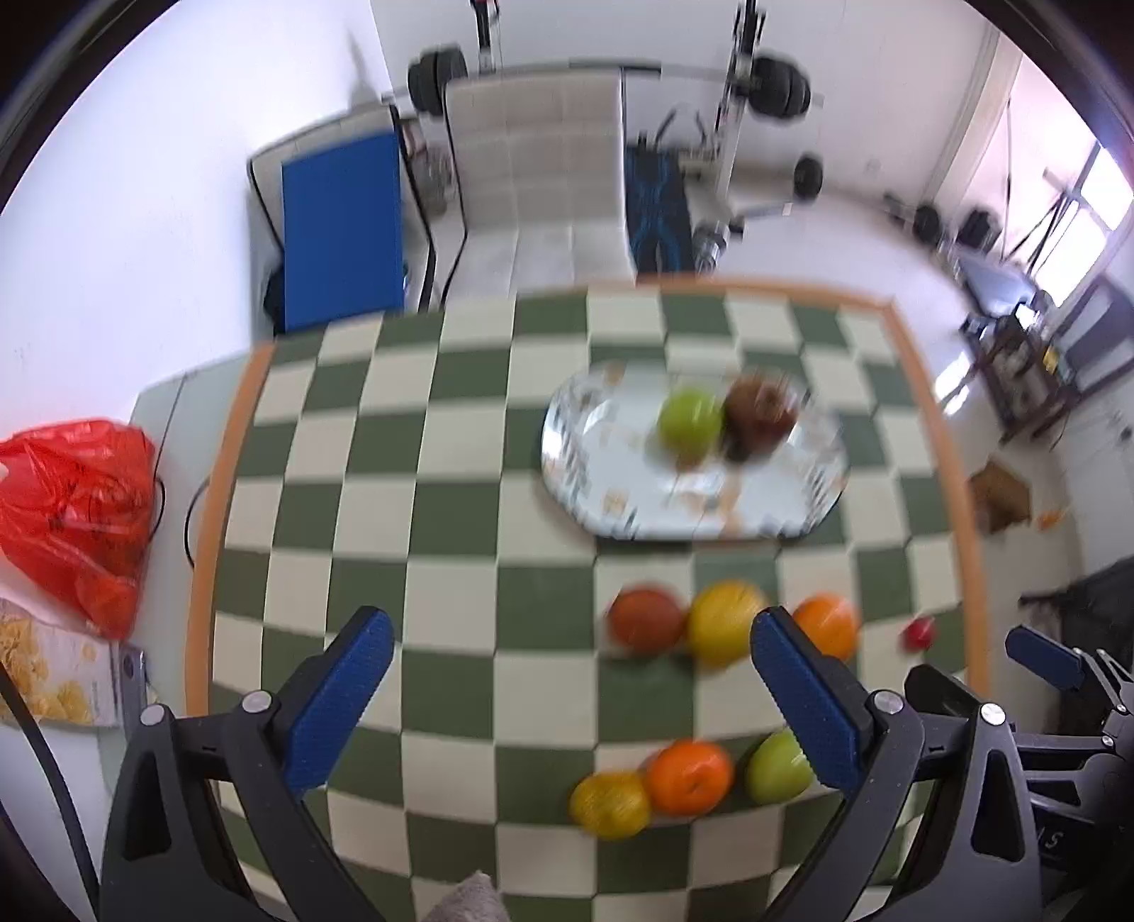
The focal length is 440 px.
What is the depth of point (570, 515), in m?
0.371
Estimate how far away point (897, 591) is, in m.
0.328
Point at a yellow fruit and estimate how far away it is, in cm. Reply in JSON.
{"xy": [608, 801], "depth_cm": 24.0}
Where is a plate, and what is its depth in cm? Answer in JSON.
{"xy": [608, 469], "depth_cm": 37.7}
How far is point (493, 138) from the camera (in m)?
0.756
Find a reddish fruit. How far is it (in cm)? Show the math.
Location: (643, 619)
Endpoints: (628, 647), (666, 591)
Span in pixels = sqrt((666 - 628)^2 + (647 - 591)^2) = 68 px
Actual span: about 4.8 cm
Depth = focal length * actual span / span in pixels = 440 * 4.8 / 68 = 31.1 cm
